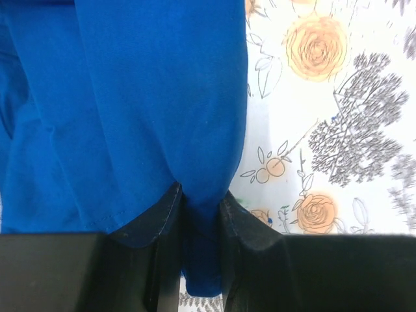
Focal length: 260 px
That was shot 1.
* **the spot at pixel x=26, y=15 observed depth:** 145 mm.
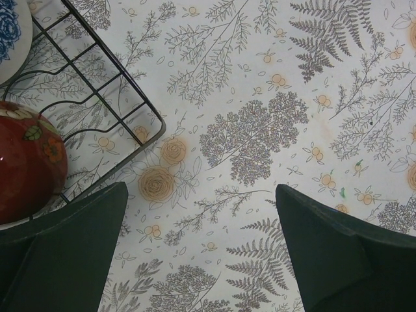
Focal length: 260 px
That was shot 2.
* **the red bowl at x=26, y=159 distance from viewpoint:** 196 mm.
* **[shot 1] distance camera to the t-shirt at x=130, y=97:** 138 mm.
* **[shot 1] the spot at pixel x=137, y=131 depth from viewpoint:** 139 mm.
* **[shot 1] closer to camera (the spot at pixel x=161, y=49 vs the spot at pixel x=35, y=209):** The spot at pixel x=161, y=49.
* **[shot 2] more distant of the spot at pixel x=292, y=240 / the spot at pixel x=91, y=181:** The spot at pixel x=91, y=181.
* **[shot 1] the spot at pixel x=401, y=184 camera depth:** 168 mm.
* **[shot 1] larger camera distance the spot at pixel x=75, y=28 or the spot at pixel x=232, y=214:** The spot at pixel x=75, y=28.
